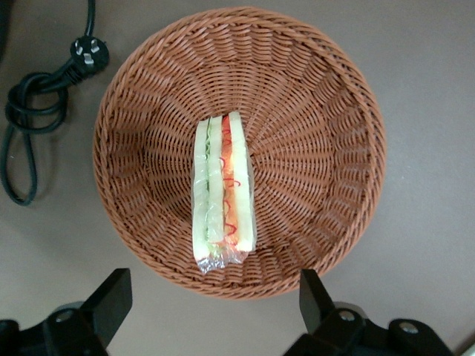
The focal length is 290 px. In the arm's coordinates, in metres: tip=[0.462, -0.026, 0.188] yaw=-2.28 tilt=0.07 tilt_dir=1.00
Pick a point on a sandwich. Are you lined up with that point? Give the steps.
Sandwich: at (222, 191)
Where the gripper would land: (229, 233)
Error right in the image ≈ -0.008 m
Error up in the image ≈ 0.028 m
Image right, in the arm's axes = (cos(yaw), sin(yaw)) = (cos(-2.28), sin(-2.28)) = (-0.651, -0.759)
Image up, in the arm's axes = (-sin(yaw), cos(yaw)) = (0.759, -0.651)
Move = error right × image right + error up × image up = -0.008 × (-0.651, -0.759) + 0.028 × (0.759, -0.651) = (0.026, -0.012) m
Goal = tip + move = (0.462, -0.026) + (0.026, -0.012) = (0.488, -0.038) m
Length of the move = √(0.026² + (-0.012)²) = 0.029 m
Lined up (within 0.02 m)? 0.029 ≥ 0.02, so no
